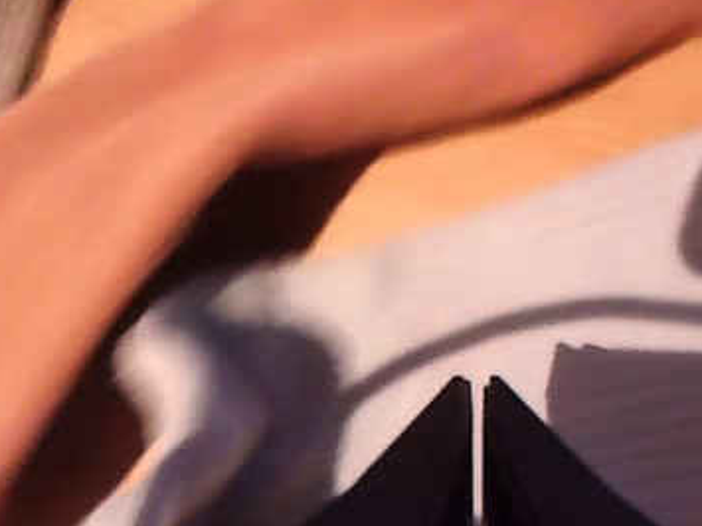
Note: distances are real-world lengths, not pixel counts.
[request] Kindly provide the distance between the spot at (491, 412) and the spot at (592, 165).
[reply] About 74 mm, straight-line.
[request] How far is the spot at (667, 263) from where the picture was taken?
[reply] Maybe 160 mm.
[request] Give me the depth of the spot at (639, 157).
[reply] Looks like 164 mm.
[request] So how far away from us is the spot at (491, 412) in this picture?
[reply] The spot at (491, 412) sits about 114 mm away.
